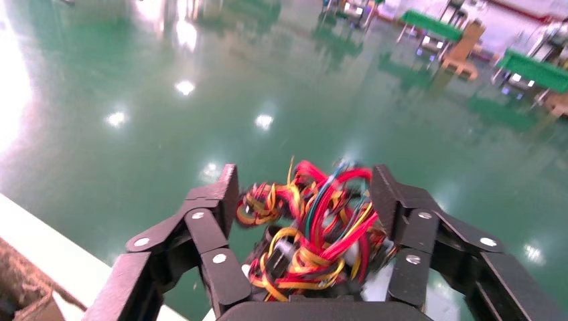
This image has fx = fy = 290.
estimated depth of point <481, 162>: 2886 mm.
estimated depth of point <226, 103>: 2325 mm.
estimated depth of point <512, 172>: 2885 mm.
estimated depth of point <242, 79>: 2740 mm.
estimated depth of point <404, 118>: 3215 mm.
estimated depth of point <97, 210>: 1332 mm.
